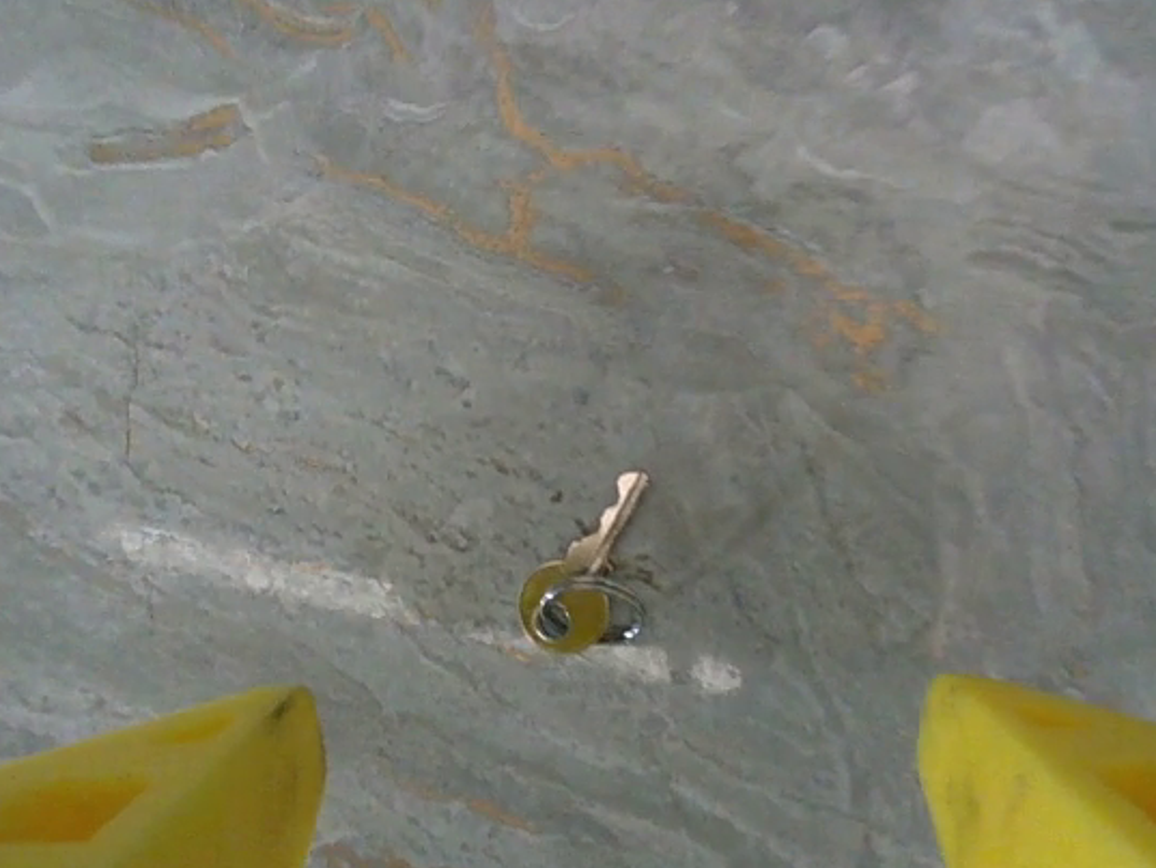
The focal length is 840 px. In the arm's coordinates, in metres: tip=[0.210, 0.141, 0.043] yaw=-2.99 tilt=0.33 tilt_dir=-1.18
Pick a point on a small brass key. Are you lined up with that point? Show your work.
Small brass key: at (569, 597)
Where the gripper would land: (637, 611)
Error right in the image: about -0.011 m
Error up in the image: about 0.003 m
Image right, in the arm's axes = (cos(yaw), sin(yaw)) = (cos(-2.99), sin(-2.99)) = (-0.989, -0.151)
Image up, in the arm's axes = (-sin(yaw), cos(yaw)) = (0.151, -0.989)
Move = error right * image right + error up * image up = -0.011 * (-0.989, -0.151) + 0.003 * (0.151, -0.989) = (0.011, -0.001) m
New position = tip + move = (0.210, 0.141) + (0.011, -0.001) = (0.221, 0.140) m
Length of the move = sqrt(0.011^2 + (-0.001)^2) = 0.011 m
Lined up (within 0.02 m)? 0.011 < 0.02, so yes
